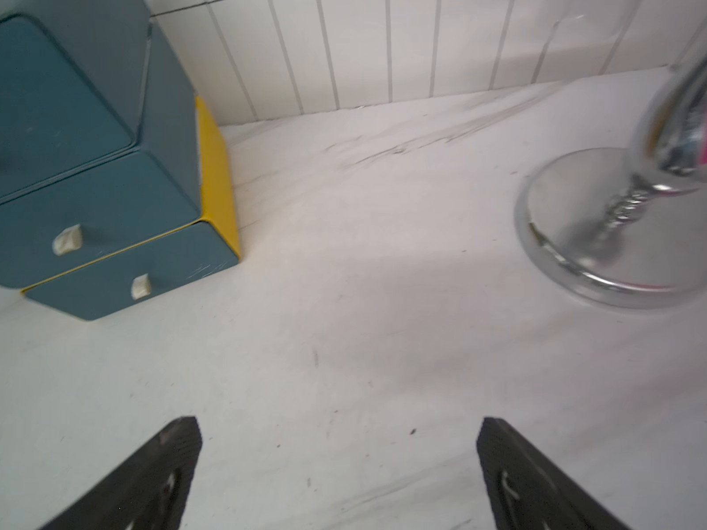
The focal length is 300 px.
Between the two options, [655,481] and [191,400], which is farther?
[191,400]

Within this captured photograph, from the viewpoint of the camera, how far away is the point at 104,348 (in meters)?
0.302

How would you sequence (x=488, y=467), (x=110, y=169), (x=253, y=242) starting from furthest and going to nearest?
(x=253, y=242)
(x=110, y=169)
(x=488, y=467)

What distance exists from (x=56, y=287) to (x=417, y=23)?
0.466 m

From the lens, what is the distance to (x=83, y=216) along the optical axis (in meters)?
0.218

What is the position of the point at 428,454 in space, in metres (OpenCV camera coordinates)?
(0.055, 0.130, 0.220)

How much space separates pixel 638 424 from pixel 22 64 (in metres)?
0.422

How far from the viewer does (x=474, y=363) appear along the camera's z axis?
24.6 cm

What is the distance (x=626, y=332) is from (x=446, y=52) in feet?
1.130

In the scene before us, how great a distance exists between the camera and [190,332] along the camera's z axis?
29.6 centimetres

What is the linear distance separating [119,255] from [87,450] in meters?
0.166

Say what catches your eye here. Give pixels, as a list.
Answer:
- chrome glass rack [624, 238]

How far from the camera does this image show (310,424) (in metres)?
0.241

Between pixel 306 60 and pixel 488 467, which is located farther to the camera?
pixel 306 60

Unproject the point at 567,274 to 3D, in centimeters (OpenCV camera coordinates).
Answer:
(17.9, 0.7, 25.9)

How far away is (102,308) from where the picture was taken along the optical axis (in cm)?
30.2

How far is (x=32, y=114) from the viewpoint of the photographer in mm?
158

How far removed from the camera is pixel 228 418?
252 millimetres
